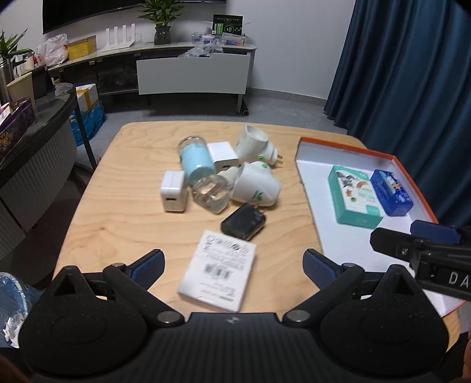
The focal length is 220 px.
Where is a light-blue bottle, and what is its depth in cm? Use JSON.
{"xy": [196, 159], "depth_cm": 28.8}
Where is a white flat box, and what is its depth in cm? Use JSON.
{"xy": [219, 270], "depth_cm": 19.9}
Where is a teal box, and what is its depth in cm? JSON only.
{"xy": [355, 196], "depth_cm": 28.3}
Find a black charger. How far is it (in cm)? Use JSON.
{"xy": [245, 220], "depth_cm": 25.2}
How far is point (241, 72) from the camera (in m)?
1.009
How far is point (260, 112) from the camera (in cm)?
138.8
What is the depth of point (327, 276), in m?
0.104
